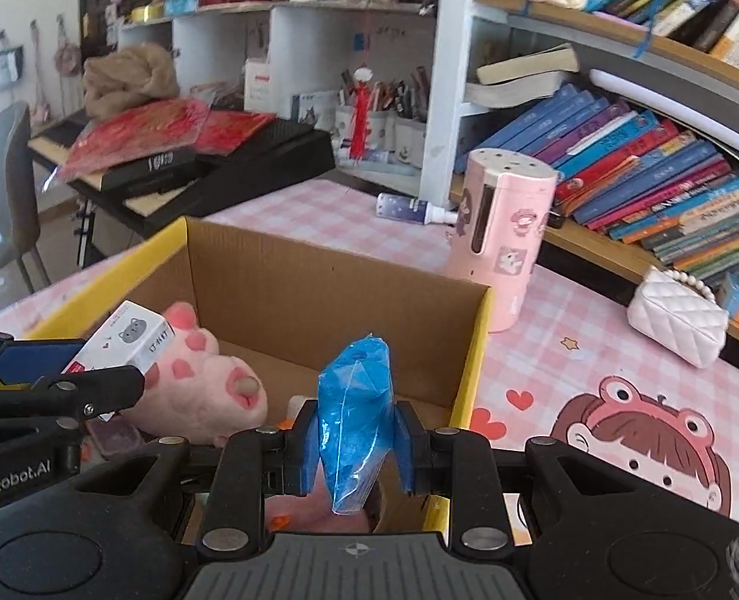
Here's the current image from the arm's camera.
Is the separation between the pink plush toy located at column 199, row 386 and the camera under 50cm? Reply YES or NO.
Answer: YES
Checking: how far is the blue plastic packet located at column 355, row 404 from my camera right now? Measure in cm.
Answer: 12.6cm or so.
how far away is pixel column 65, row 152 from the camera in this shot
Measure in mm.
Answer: Approximately 818mm.
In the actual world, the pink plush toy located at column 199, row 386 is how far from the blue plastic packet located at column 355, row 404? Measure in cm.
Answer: The distance is about 16.6cm.
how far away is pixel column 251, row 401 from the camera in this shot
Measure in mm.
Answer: About 277mm.
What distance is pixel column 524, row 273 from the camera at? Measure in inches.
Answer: It's about 15.4in away.
